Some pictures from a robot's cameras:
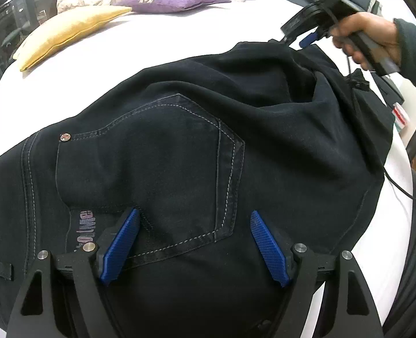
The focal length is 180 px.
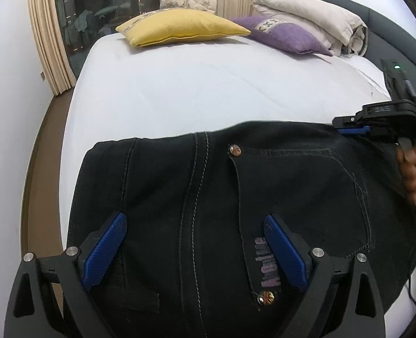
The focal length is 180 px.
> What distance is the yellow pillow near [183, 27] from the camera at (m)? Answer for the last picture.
Somewhere near 0.41m.
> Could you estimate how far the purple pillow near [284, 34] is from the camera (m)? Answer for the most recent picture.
About 0.49m.
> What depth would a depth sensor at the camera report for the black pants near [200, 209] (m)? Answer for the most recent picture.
Estimated at 0.12m.
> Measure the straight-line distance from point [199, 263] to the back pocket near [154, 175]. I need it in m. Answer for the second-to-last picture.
My estimate is 0.07m.
